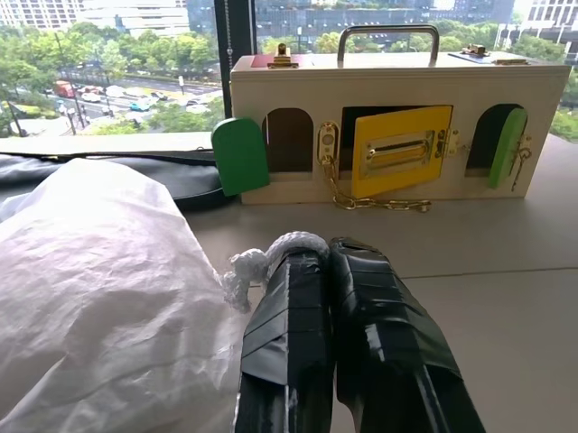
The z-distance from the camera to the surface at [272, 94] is 29.9 centimeters.
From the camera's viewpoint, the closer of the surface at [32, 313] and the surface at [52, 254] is the surface at [32, 313].
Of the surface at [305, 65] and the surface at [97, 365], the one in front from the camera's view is the surface at [97, 365].
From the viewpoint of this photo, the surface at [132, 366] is 11.3 centimeters away.
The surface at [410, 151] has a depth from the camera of 31.7 centimeters.
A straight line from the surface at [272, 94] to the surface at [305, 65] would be 4.1 centimeters long.
